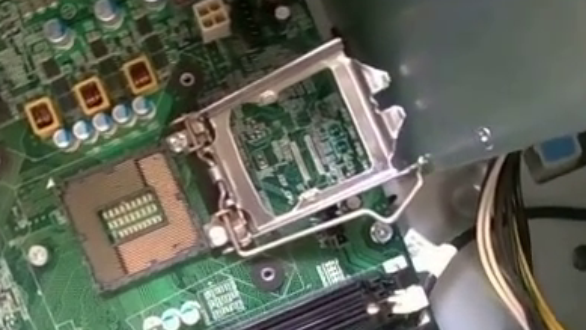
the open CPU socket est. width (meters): 0.040
